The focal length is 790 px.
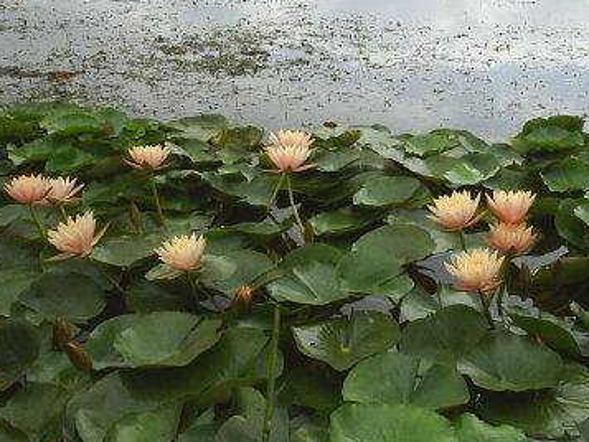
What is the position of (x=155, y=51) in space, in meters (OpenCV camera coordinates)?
(-0.62, -0.77, 3.65)

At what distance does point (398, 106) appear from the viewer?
9.15 ft

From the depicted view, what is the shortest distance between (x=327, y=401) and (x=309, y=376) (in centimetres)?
7

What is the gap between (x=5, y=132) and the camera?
2.40 m

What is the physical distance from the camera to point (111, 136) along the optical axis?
2.32m

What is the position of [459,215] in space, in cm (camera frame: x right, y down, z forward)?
(29, -1, 138)

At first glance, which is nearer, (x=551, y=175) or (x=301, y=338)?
(x=301, y=338)

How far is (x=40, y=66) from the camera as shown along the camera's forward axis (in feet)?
11.5

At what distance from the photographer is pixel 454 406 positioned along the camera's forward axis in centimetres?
112

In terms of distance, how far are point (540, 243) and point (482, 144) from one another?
0.45 metres

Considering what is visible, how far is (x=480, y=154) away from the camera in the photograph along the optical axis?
1.95 m

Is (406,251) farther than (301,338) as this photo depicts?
Yes

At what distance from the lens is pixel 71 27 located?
4.18 meters

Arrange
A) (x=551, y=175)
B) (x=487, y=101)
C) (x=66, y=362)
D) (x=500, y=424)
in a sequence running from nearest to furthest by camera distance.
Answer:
(x=500, y=424), (x=66, y=362), (x=551, y=175), (x=487, y=101)

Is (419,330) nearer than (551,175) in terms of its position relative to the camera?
Yes

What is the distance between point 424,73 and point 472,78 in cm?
20

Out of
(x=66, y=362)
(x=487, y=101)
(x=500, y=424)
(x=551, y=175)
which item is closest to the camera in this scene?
(x=500, y=424)

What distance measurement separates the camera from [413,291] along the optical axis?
1.45 m

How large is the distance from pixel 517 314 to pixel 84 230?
2.49 feet

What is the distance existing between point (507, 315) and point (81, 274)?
781 mm

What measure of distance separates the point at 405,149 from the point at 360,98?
2.75 ft

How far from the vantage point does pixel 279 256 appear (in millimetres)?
1744

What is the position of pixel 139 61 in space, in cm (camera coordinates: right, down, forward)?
(-67, -70, 351)
